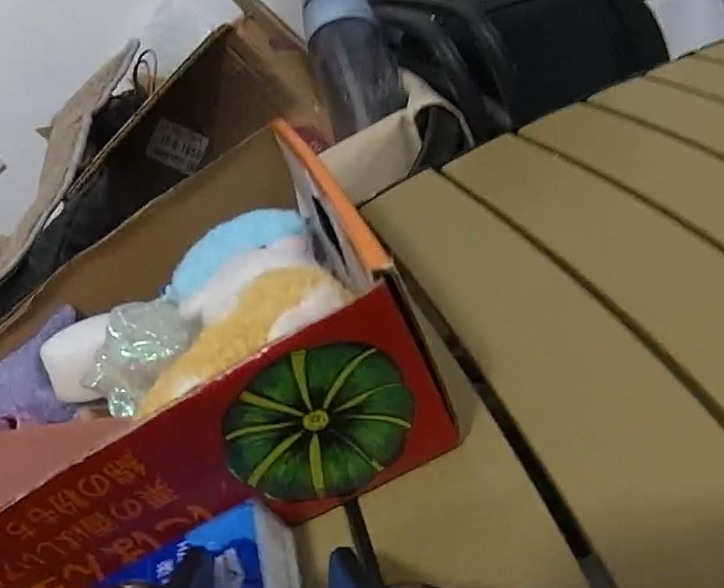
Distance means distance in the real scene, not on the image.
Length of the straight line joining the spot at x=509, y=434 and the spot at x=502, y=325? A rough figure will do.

~5 cm

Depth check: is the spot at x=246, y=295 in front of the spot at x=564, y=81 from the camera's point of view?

Yes

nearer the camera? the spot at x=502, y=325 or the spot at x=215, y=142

The spot at x=502, y=325

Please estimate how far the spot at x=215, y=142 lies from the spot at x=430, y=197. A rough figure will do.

~27 cm

